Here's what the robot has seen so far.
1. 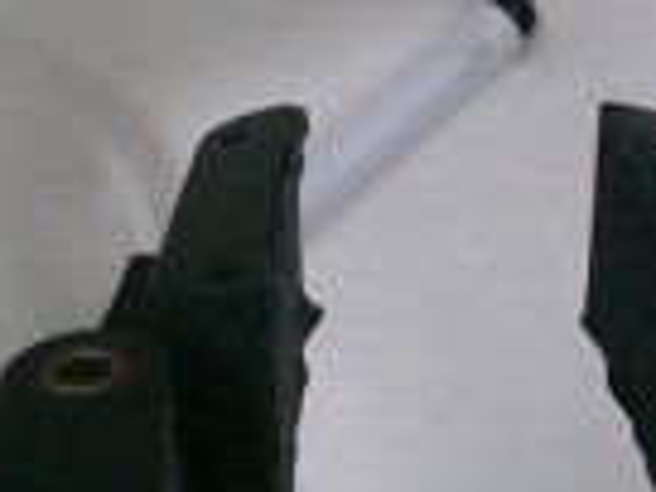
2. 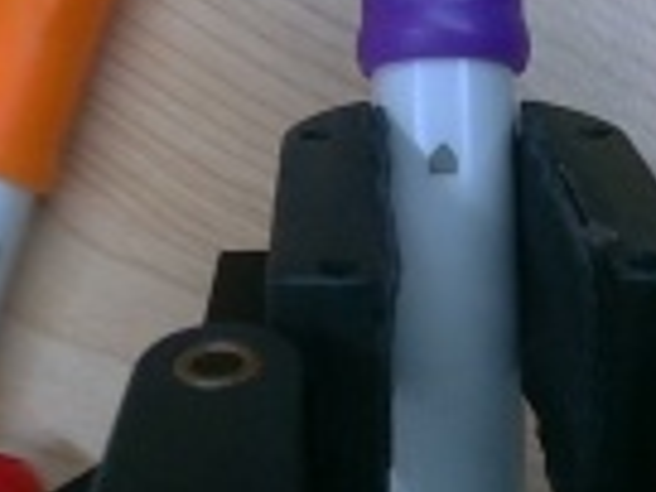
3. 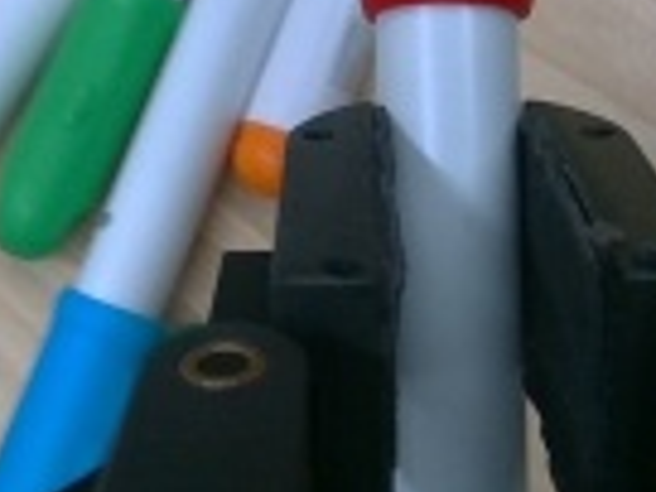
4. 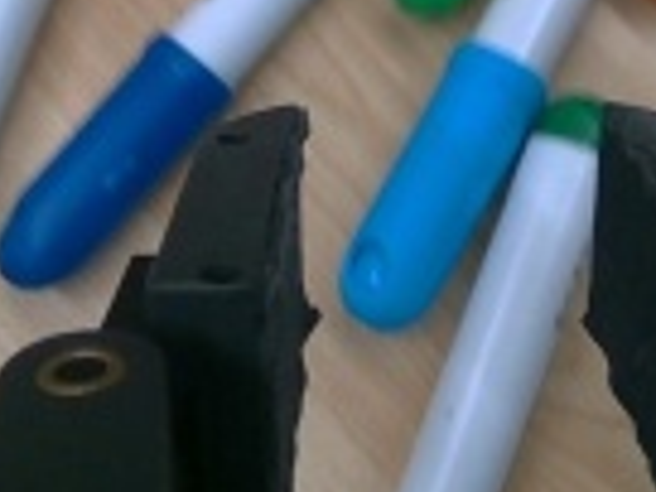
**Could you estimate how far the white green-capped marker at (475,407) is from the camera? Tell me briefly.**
The white green-capped marker at (475,407) has a depth from the camera of 0.158 m.

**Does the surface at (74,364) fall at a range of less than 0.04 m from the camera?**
no

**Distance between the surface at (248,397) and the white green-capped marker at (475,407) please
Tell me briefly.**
The surface at (248,397) and the white green-capped marker at (475,407) are 0.089 m apart.

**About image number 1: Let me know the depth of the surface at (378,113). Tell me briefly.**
In camera coordinates, the surface at (378,113) has a depth of 0.235 m.

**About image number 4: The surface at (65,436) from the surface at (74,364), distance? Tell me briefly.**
Straight-line distance, the surface at (65,436) to the surface at (74,364): 0.008 m.

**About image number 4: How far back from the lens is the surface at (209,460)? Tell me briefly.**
The surface at (209,460) is at a depth of 0.077 m.

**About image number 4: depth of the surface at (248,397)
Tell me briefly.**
The depth of the surface at (248,397) is 0.075 m.

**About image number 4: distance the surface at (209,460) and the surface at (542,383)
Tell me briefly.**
Measured point to point, the surface at (209,460) and the surface at (542,383) are 0.104 m apart.

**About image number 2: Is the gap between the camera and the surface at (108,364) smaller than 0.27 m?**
yes

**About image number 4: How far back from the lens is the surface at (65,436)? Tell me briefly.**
Measured from the camera, the surface at (65,436) is 0.066 m away.

